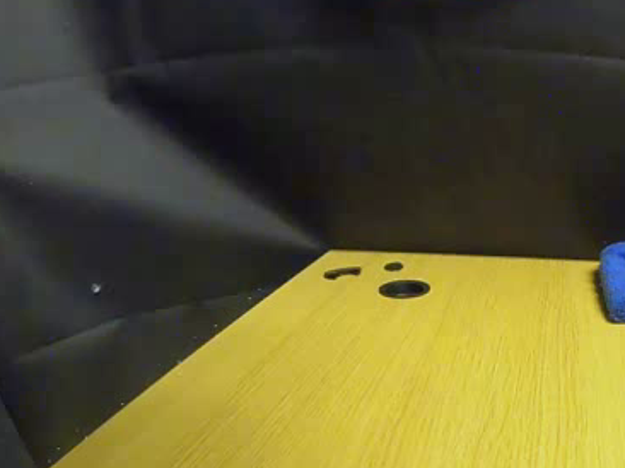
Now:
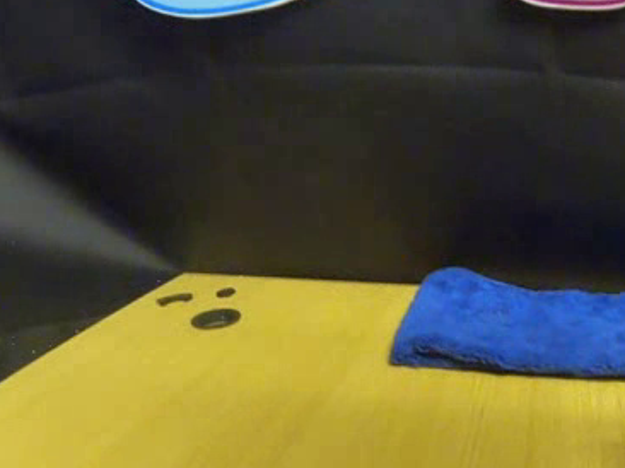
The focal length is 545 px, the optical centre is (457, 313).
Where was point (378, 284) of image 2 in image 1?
[540, 259]
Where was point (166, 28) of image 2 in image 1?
[362, 0]
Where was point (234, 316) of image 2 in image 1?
[422, 287]
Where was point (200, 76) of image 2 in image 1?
[396, 50]
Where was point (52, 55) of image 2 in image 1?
[209, 17]
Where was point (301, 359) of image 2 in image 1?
[526, 320]
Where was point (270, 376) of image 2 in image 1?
[508, 335]
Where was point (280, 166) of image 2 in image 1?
[474, 142]
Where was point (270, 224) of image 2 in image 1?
[453, 198]
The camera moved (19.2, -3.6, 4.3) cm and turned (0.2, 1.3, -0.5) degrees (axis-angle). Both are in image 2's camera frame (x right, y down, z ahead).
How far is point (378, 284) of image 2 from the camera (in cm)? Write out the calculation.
Same point in image 1: (540, 259)
Lens distortion: too large to triangulate
Depth by eye ~ 61.6 cm
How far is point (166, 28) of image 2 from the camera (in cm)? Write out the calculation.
Same point in image 1: (362, 0)
Lens distortion: too large to triangulate
Depth by eye ~ 43.4 cm
